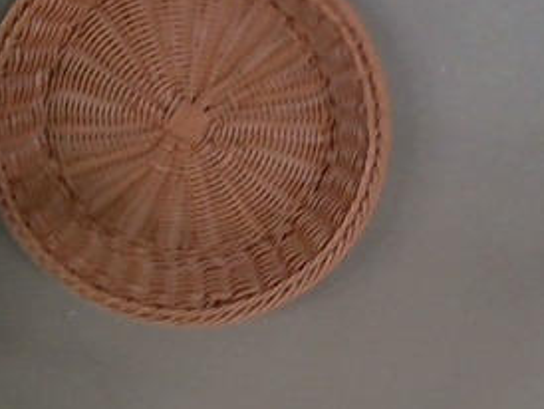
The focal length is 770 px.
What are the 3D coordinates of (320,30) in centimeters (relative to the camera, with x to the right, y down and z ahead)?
(3.4, -12.3, 53.6)

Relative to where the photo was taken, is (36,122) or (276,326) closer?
(36,122)

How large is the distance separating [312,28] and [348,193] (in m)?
0.12

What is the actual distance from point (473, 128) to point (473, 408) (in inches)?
9.52

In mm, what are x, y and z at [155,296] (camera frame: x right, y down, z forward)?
(-88, 68, 591)

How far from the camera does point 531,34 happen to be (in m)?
0.58

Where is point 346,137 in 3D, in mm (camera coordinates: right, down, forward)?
(55, -50, 567)

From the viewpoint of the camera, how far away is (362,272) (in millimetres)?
633

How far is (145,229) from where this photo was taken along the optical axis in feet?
1.99

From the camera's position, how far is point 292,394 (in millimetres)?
665

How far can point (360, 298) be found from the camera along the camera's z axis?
2.097 feet

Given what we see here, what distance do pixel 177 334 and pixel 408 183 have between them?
22.6 centimetres

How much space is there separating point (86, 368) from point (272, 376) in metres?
0.16

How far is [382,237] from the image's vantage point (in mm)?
624

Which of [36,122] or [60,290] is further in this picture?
[60,290]

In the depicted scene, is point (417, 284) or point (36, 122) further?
point (417, 284)

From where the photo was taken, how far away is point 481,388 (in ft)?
2.18

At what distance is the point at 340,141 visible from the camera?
1.876ft

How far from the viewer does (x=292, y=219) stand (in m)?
0.60

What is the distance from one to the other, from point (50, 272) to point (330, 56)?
10.23 inches

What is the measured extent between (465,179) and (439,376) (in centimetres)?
17.1
